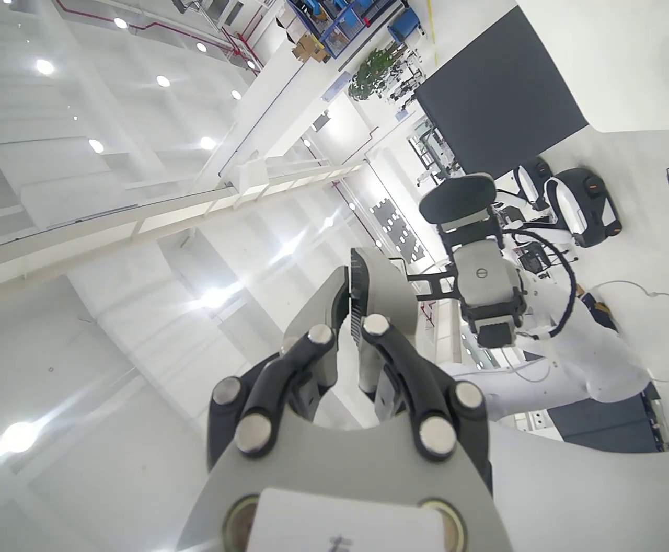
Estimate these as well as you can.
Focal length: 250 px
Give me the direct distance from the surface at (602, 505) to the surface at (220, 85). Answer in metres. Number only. 7.12
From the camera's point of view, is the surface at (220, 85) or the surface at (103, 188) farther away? surface at (220, 85)
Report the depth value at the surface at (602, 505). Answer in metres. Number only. 0.25
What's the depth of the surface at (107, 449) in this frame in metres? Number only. 2.23
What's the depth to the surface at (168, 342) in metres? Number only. 2.97
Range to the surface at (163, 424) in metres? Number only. 2.67
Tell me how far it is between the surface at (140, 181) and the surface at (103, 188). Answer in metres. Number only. 0.74
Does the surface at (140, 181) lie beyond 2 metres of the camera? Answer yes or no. Yes.
